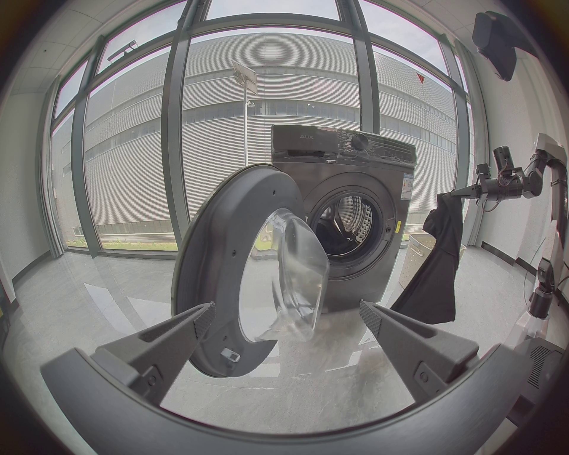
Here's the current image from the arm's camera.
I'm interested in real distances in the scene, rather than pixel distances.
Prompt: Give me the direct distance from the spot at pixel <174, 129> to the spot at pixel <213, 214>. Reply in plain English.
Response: The 3D distance between the spot at pixel <174, 129> and the spot at pixel <213, 214> comes to 1224 mm.

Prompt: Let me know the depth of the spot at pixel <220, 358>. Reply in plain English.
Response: In camera coordinates, the spot at pixel <220, 358> has a depth of 166 mm.

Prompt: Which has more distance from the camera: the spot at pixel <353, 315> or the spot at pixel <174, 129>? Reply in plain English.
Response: For the spot at pixel <174, 129> versus the spot at pixel <353, 315>, the deeper object is the spot at pixel <174, 129>.

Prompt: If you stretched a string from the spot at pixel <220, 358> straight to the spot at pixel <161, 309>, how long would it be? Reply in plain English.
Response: Measured point to point, the spot at pixel <220, 358> and the spot at pixel <161, 309> are 879 mm apart.

